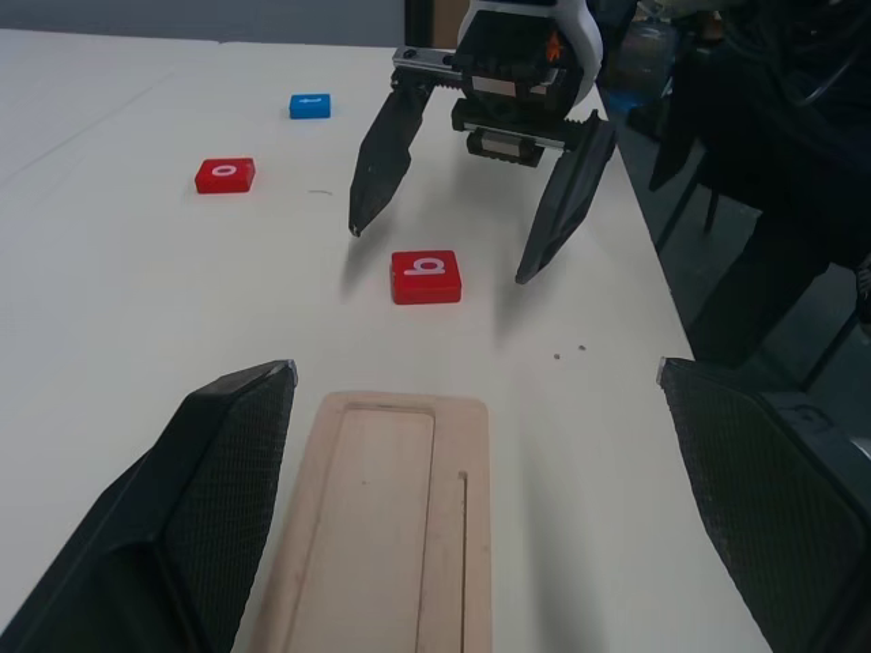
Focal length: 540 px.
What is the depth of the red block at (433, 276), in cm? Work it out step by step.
Physical span ~ 3.2 cm
Endpoints: (391, 278), (459, 276)
Apparent span = sqrt((459 - 391)**2 + (278 - 276)**2) = 68 px
Distance = focal length * physical span / apparent span = 540 * 3.2 / 68 = 25.4 cm
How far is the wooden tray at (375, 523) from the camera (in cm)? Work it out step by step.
Physical span ~ 6.4 cm
Endpoints: (286, 523), (489, 523)
Apparent span = 489 - 286 = 203 px
Distance = focal length * physical span / apparent span = 540 * 6.4 / 203 = 17.0 cm
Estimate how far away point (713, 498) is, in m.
0.084
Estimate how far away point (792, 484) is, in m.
0.066
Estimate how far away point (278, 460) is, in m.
0.093
